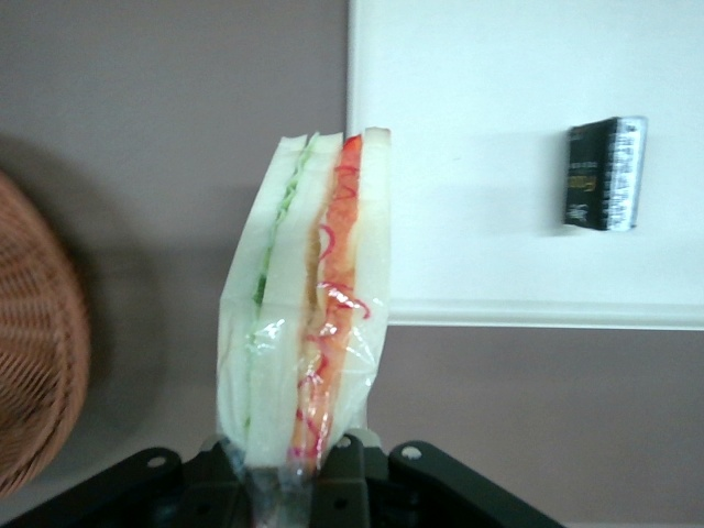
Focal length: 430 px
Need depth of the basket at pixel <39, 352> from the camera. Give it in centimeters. around 33.9cm
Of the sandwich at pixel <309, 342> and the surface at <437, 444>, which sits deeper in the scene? the surface at <437, 444>
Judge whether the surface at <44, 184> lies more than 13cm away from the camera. yep
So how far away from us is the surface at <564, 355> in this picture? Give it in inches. around 14.1in
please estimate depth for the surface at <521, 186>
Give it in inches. around 12.9in
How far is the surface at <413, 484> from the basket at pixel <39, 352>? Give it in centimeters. around 35.8cm
